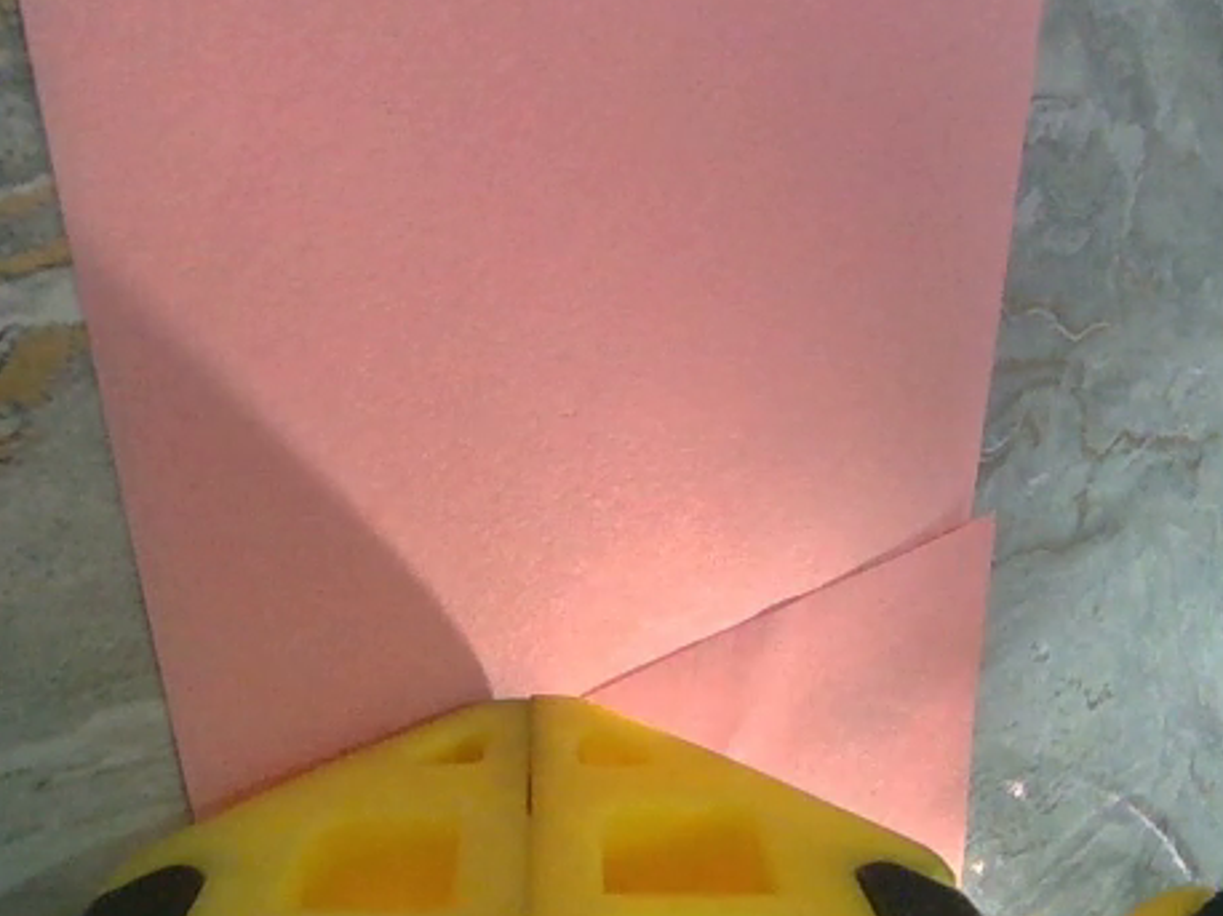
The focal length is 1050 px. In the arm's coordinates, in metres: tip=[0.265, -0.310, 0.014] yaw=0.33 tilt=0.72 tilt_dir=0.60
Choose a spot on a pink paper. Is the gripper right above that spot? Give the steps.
Pink paper: pixel (522, 177)
Going straight down, the gripper lands at: (509, 749)
Offset right in the image ~ 0.000 m
Offset up in the image ~ 0.051 m
Image right, in the arm's axes = (cos(yaw), sin(yaw)) = (cos(0.33), sin(0.33)) = (0.946, 0.324)
Image up, in the arm's axes = (-sin(yaw), cos(yaw)) = (-0.324, 0.946)
Move = offset right * image right + offset up * image up = 0.000 * (0.946, 0.324) + 0.051 * (-0.324, 0.946) = (-0.017, 0.048) m
Goal = tip + move = (0.265, -0.310) + (-0.017, 0.048) = (0.248, -0.262) m
Distance to move = sqrt((-0.017)**2 + 0.048**2) = 0.051 m
Lined up (within 0.02 m)? 0.051 >= 0.02, so no
